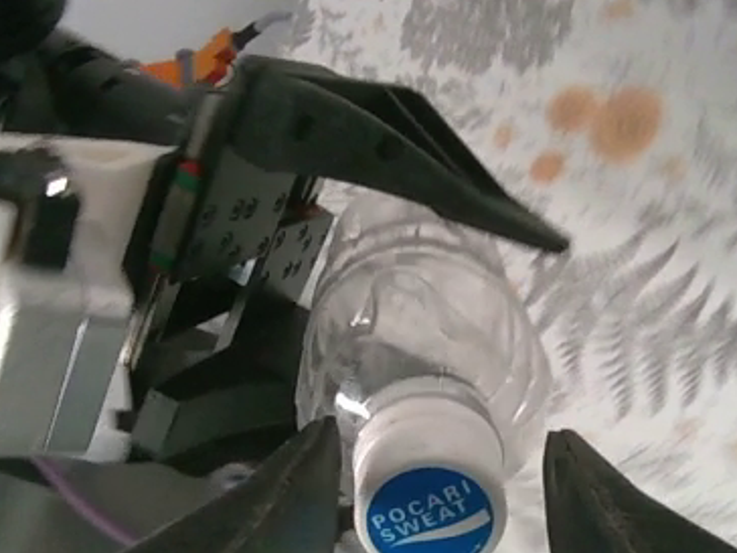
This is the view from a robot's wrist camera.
- Need depth of the white bottle cap located at 428,495 from the camera.
- 143 millimeters
- how about the point at 729,535, is it farther than 800 millimeters from the camera
- no
- Now find how far the white bottle cap located at 428,495 is from the point at 324,515.
- 22 millimeters
- Now find how far the point at 729,535 is from the point at 227,171.
- 308 millimeters
- Which is farther away in this picture, the point at 324,515 or the point at 203,256?
- the point at 203,256
- How far off is the point at 59,507 from whoever took this picture?
- 810 millimeters
- What's the camera's distance to the point at 484,357?
- 177 millimeters
- Give me the depth of the point at 227,171.
- 208 millimeters
